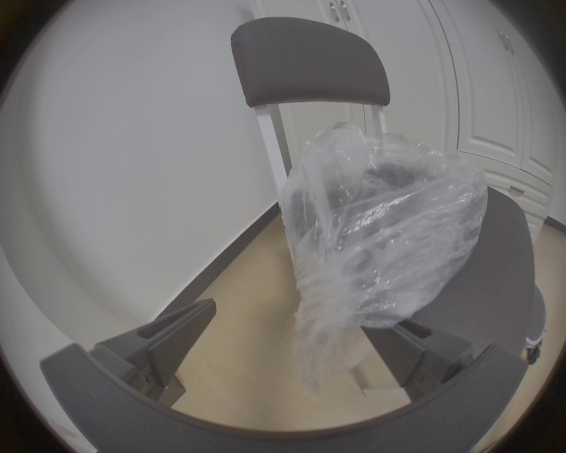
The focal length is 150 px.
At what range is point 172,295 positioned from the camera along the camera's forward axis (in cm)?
54.7

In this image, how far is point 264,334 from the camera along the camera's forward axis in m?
0.465

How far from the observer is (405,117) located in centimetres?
40.8

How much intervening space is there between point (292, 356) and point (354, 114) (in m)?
0.923

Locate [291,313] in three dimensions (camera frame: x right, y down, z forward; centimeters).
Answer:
(3.4, 31.6, 51.6)

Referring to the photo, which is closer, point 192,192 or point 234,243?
point 192,192

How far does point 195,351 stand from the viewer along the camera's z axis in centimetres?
42.9

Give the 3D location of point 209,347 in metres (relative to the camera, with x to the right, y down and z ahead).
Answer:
(-0.274, 0.450, 0.443)

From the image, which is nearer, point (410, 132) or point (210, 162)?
point (410, 132)

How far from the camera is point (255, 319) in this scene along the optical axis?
0.522m

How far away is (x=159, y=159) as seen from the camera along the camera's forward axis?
44.4 cm

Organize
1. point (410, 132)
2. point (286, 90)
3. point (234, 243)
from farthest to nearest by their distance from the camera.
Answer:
point (234, 243), point (410, 132), point (286, 90)

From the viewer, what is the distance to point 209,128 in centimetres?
57.9

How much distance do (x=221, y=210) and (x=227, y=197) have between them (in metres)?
0.076

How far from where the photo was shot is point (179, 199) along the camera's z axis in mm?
544

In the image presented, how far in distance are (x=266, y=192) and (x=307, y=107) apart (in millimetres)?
567

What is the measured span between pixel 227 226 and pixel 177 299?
431mm

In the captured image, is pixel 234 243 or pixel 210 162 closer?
pixel 210 162

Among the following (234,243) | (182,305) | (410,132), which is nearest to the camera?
(410,132)

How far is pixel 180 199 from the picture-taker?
54.7cm

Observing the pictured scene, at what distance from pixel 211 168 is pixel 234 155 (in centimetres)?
15.7

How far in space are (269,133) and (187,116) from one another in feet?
1.737

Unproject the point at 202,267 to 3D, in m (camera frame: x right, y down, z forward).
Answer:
(-0.388, 0.194, 0.674)
